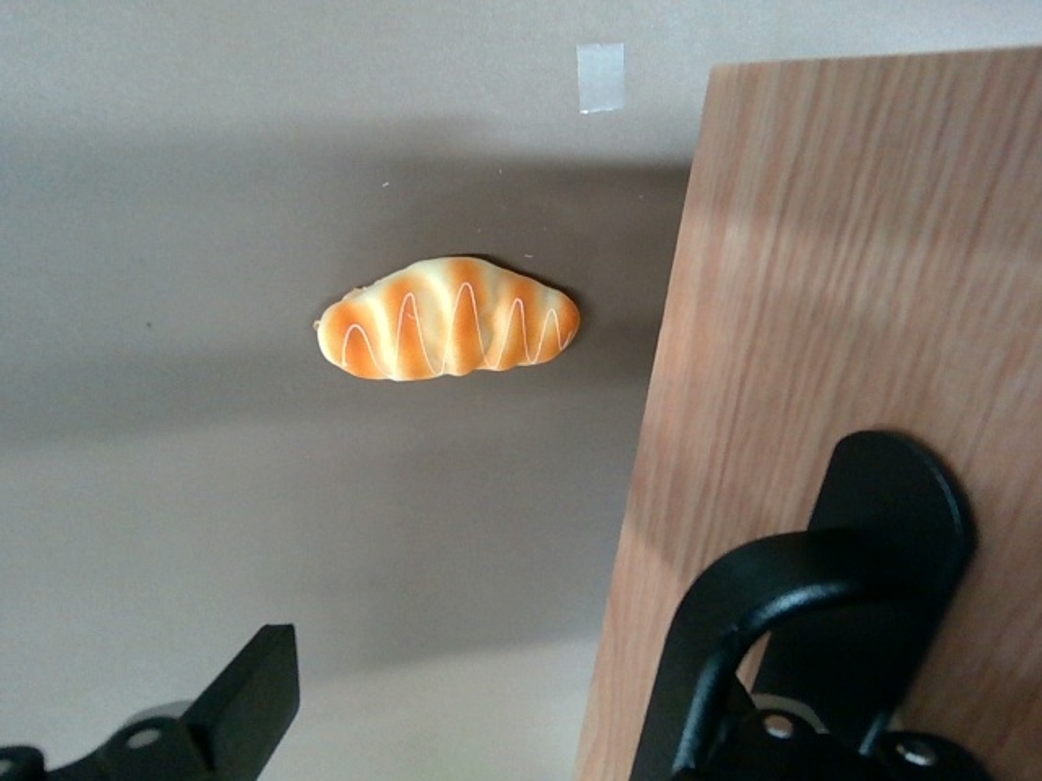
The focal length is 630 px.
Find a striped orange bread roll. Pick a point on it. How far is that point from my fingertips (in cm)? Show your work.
Where the fingertips would meet: pixel (479, 602), depth ≈ 16.3 cm
Striped orange bread roll: pixel (448, 321), depth ≈ 31.1 cm
Forward = object depth − fingertip depth = 31.1 − 16.3 = 14.8 cm
Right of the fingertips ≈ -2.6 cm
Down from the fingertips ≈ -9.1 cm
Distance = √(forward² + right² + down²) = √(14.8² + (-2.6)² + (-9.1)²) = 17.6 cm
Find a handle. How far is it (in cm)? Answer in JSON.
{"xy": [891, 506], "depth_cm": 11.2}
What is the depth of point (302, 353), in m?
0.339
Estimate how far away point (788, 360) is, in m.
0.139
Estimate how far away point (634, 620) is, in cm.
20.1
